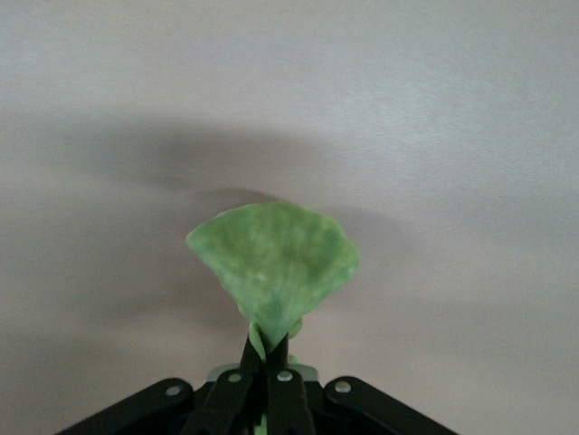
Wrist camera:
Where along the depth axis is the surface at [246, 181], counting from the camera (centimetres)?
=> About 20.7 centimeters.
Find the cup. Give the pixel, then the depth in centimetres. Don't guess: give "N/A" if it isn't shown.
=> N/A
